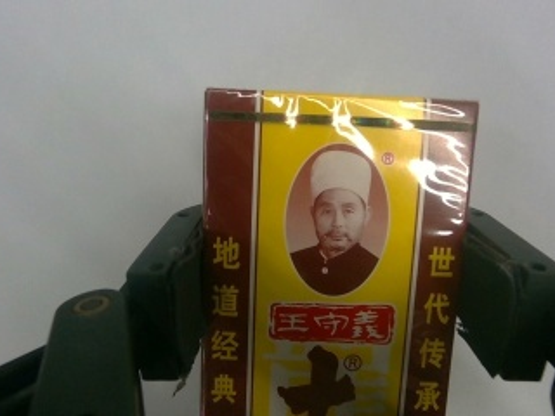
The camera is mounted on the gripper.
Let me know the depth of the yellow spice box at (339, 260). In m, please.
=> The camera is 0.080 metres from the yellow spice box at (339, 260).
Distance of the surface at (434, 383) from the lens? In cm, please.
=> Estimated at 8.3 centimetres.
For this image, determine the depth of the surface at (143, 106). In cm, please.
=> Approximately 13.6 centimetres.
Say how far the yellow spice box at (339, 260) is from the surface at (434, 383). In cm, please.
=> About 3.6 centimetres, straight-line.
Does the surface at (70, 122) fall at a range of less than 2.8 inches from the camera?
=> no
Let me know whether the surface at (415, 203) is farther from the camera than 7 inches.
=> no
